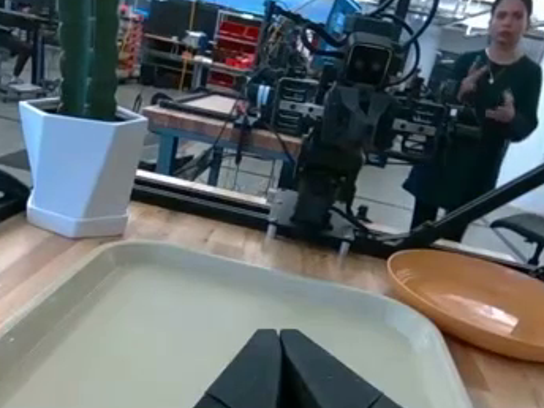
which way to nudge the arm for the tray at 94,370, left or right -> Going by the photo, left.
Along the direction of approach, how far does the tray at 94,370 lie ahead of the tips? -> 234 millimetres in the pointing direction.
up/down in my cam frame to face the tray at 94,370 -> Should be down.
